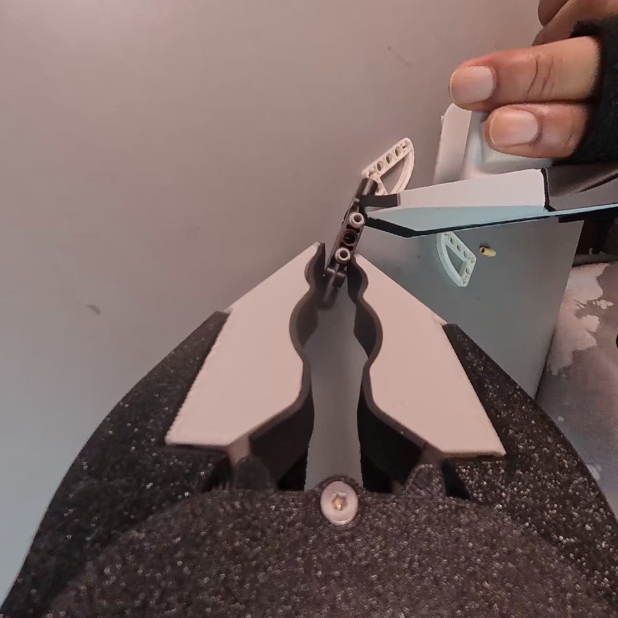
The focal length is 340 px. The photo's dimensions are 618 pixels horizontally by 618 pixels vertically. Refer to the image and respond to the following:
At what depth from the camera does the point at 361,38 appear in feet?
0.517

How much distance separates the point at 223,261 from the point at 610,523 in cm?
13.1

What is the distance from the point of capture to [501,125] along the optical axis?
0.338 ft

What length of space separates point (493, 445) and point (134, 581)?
2.37 inches

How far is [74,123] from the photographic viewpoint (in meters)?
0.111

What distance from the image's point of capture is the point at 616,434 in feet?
0.726

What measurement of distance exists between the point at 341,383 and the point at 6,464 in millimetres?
125

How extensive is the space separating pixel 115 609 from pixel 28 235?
0.107m

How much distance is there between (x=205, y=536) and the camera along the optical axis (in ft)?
0.170

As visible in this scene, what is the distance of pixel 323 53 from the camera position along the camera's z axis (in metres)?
0.149

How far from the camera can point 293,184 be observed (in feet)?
0.492

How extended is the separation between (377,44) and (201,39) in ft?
0.302

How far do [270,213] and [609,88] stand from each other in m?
0.124

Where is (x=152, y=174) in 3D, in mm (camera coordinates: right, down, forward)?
(-55, -49, 123)

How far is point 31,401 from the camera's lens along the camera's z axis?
0.380ft

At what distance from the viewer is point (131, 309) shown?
126 mm

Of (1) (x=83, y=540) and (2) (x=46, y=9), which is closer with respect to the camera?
(1) (x=83, y=540)

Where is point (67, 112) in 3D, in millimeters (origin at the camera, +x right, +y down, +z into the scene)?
(-76, -63, 110)

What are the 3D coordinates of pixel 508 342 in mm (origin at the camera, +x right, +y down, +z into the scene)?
(157, 25, 251)
